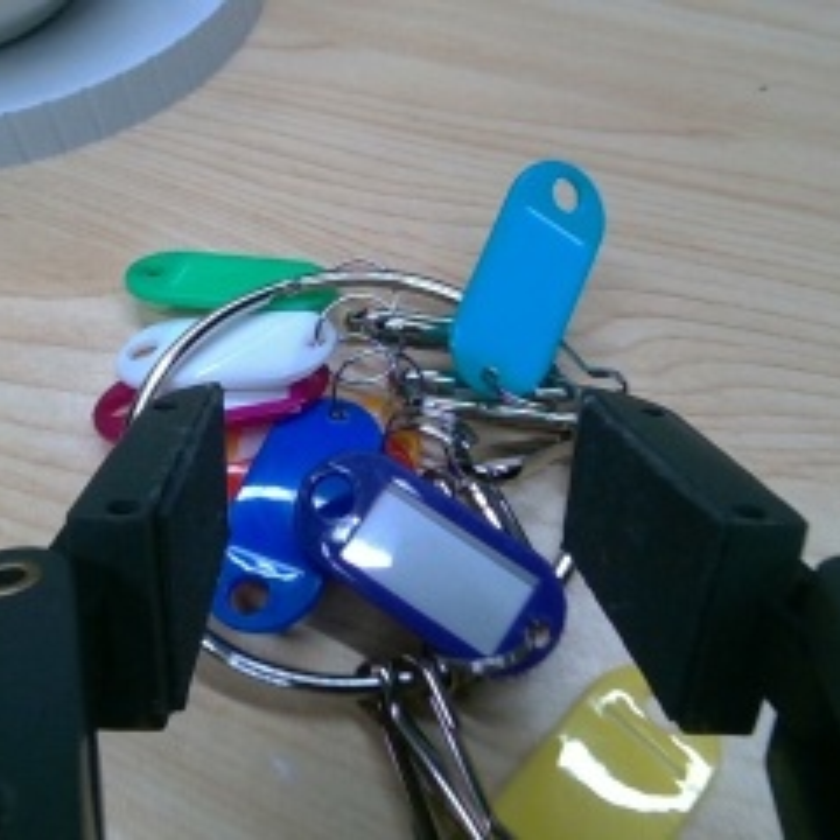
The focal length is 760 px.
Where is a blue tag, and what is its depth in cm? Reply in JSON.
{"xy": [537, 257], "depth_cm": 14.2}
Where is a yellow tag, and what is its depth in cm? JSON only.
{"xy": [614, 775], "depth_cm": 11.9}
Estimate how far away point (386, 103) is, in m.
0.208
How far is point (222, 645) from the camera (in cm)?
12.9
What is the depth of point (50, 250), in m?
0.184
